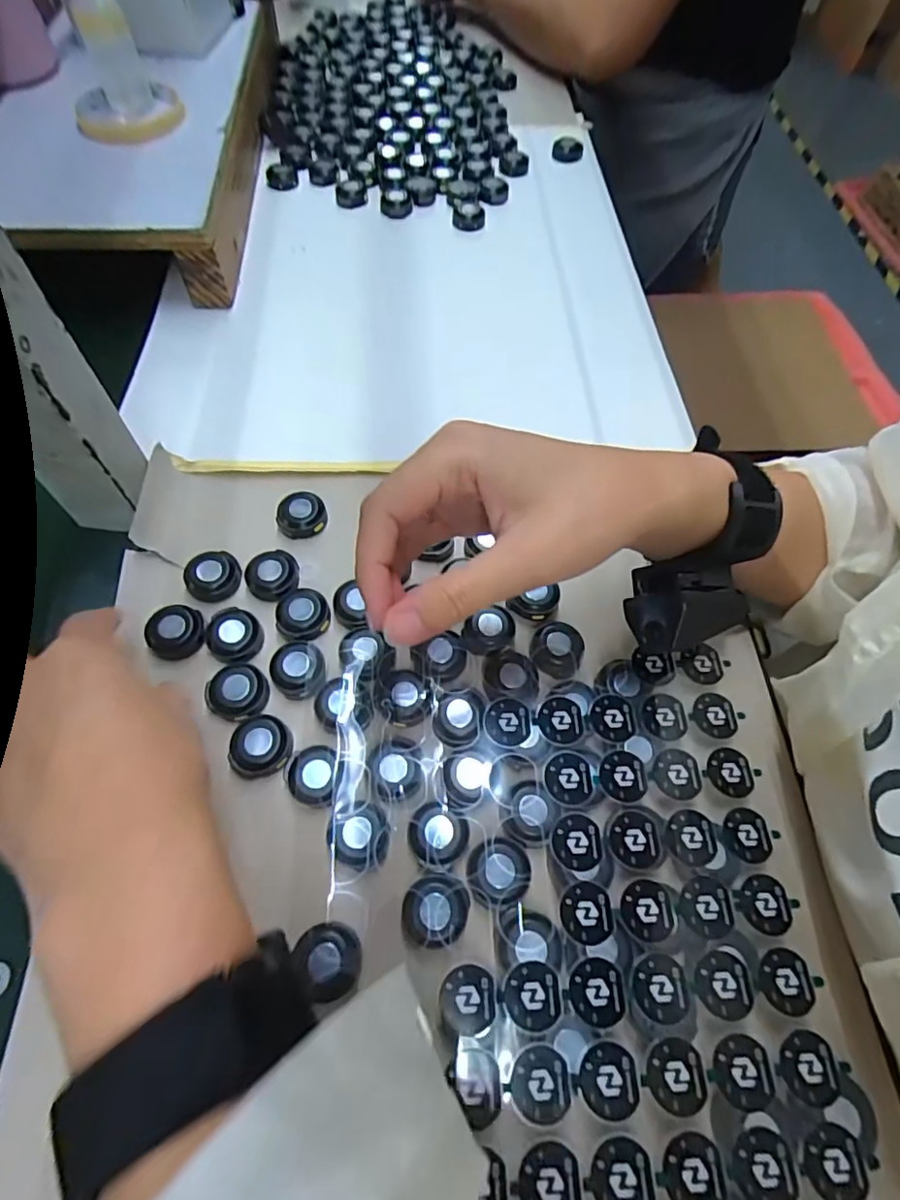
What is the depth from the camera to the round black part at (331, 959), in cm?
23.9
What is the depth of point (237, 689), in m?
0.289
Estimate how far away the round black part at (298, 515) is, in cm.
34.9
